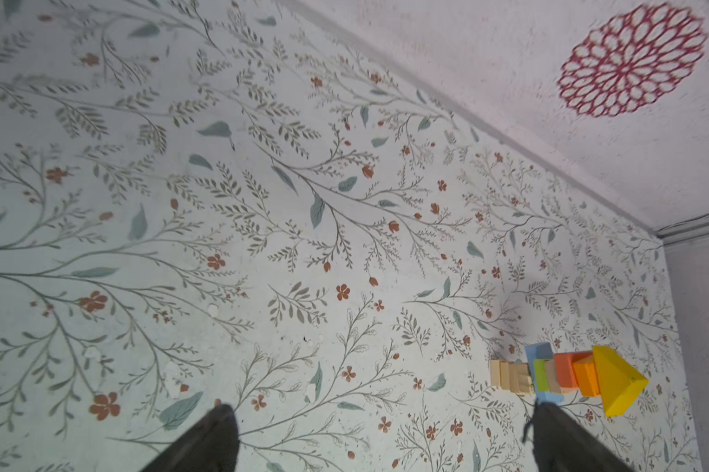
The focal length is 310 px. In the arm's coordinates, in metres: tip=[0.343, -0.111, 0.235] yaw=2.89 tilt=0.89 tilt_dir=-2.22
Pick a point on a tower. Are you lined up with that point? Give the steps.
Tower: pixel (568, 378)
Where the gripper would land if it went straight down: (279, 380)
Error right in the image ≈ 0.249 m
Error up in the image ≈ -0.002 m
Image right, in the arm's axes = (cos(yaw), sin(yaw)) = (cos(2.89), sin(2.89)) = (-0.969, 0.249)
Image up, in the arm's axes = (-sin(yaw), cos(yaw)) = (-0.249, -0.969)
Move = error right · image right + error up · image up = 0.249 · (-0.969, 0.249) + (-0.002) · (-0.249, -0.969) = (-0.241, 0.064) m
Target = tip + move = (0.343, -0.111) + (-0.241, 0.064) = (0.102, -0.047) m
Distance to move = √((-0.241)² + 0.064²) = 0.249 m
Lined up (within 0.02 m)? 0.249 ≥ 0.02, so no
